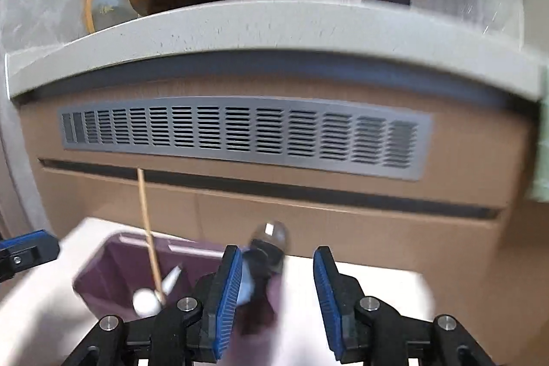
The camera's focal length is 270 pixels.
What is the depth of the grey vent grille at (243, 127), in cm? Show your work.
Physical size ≈ 7.8 cm
Endpoints: (240, 161), (246, 96)
Size in pixels = √((246 − 240)² + (161 − 96)²) = 65 px
Depth = focal length × physical size / size in pixels = 270 × 7.8 / 65 = 32.4 cm
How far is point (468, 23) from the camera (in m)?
0.564
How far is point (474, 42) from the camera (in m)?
0.181
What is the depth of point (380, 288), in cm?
31.0
